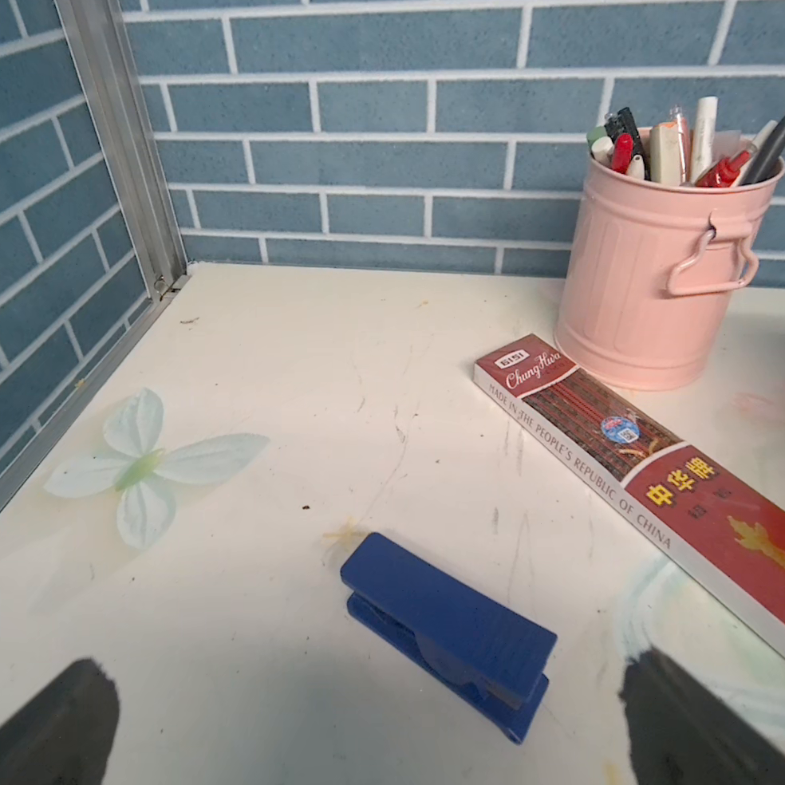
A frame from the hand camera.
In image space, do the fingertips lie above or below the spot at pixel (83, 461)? below
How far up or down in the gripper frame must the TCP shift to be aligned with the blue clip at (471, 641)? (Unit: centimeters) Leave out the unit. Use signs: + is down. 8
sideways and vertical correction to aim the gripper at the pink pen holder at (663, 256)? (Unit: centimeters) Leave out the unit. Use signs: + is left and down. -15, -1
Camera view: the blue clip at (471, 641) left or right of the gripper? right
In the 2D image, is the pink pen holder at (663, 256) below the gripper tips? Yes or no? no
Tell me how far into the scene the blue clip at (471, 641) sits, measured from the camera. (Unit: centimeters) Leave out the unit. 19
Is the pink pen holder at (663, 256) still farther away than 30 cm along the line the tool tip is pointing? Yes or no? no
